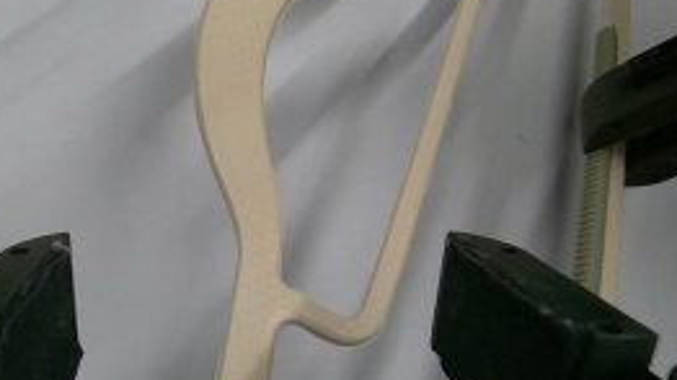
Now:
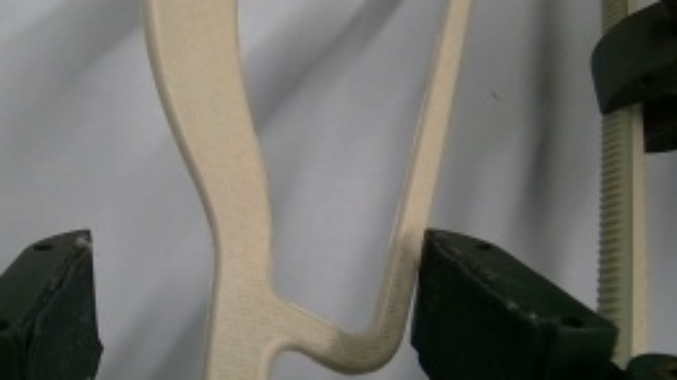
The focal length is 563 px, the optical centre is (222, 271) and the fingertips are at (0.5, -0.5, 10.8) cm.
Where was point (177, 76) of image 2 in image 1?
[214, 115]
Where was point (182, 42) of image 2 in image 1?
[220, 90]
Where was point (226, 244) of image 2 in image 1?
[245, 243]
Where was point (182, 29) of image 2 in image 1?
[221, 79]
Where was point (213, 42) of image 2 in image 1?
[245, 90]
